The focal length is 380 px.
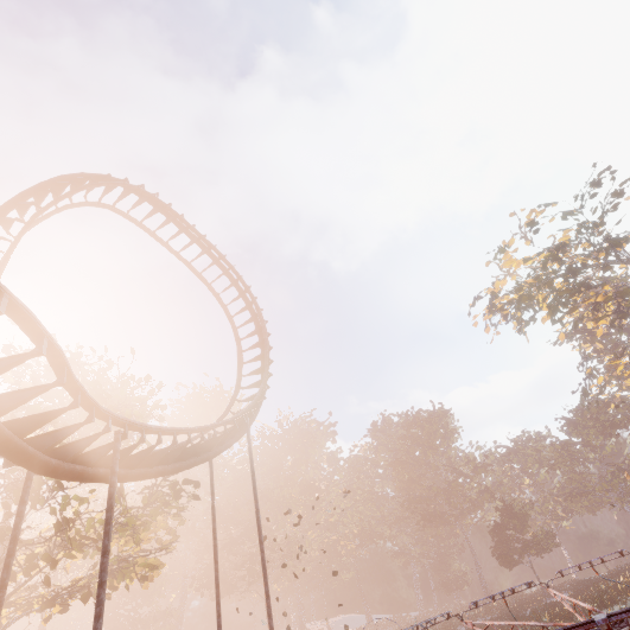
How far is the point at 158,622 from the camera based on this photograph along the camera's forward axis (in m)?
53.0

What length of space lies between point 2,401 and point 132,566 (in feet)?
62.4

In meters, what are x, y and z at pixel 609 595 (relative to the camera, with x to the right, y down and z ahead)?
(20.69, 19.57, 26.58)

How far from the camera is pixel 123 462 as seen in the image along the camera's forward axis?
450 inches

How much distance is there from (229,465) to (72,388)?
60.7m

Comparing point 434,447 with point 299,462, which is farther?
point 299,462

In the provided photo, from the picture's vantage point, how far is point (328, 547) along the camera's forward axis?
78082 mm

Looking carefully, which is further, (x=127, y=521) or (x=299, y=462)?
(x=299, y=462)

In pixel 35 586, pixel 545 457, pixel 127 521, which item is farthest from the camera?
pixel 545 457

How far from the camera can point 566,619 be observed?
2425 cm

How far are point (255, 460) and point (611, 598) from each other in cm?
5229

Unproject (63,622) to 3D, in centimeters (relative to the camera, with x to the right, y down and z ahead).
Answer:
(-4168, 5107, 6859)

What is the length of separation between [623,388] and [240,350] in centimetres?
5052

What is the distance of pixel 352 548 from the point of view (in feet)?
252

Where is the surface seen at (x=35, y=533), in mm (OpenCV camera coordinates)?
(-33169, 25872, 48605)

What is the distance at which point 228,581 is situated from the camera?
5177 centimetres

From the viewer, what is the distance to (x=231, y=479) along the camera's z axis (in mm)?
65146

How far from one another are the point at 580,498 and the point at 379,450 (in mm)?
35475

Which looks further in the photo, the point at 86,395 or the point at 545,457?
the point at 545,457

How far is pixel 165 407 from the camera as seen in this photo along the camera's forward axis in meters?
26.1

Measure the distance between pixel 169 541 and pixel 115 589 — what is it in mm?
3350

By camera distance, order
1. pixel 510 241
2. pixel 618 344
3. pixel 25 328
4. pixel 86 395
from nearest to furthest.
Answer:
pixel 25 328 → pixel 86 395 → pixel 510 241 → pixel 618 344

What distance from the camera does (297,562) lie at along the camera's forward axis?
204ft
